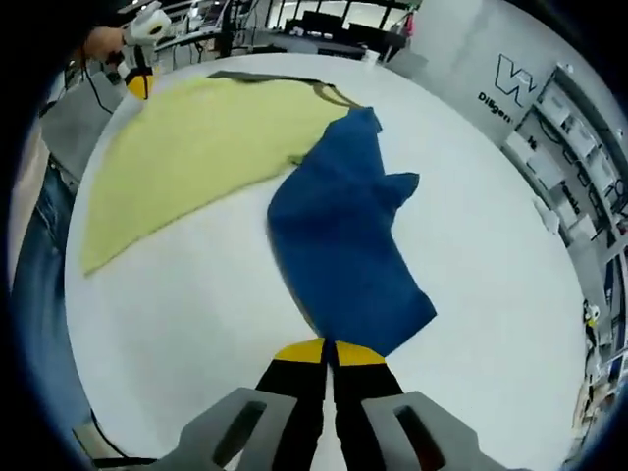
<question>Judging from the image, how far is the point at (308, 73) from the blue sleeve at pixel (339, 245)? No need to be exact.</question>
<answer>Roughly 497 mm.</answer>
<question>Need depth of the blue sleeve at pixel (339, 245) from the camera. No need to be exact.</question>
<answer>Roughly 148 mm.</answer>
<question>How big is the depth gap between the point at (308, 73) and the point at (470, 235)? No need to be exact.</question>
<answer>Roughly 181 mm.</answer>
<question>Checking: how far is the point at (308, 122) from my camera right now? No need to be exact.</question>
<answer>Roughly 231 mm.</answer>
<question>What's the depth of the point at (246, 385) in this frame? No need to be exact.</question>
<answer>Roughly 94 mm.</answer>
